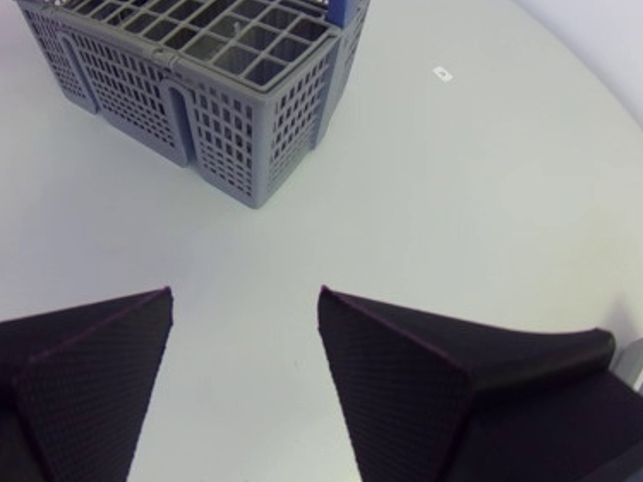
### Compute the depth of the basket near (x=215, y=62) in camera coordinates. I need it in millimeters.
155 mm

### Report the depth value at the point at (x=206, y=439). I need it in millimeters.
205 mm

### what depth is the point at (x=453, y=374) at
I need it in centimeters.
5.9 cm

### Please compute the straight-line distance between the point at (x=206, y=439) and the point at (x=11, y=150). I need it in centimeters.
27.7 cm

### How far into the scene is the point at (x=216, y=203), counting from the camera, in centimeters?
26.0 cm

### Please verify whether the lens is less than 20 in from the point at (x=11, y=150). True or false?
true

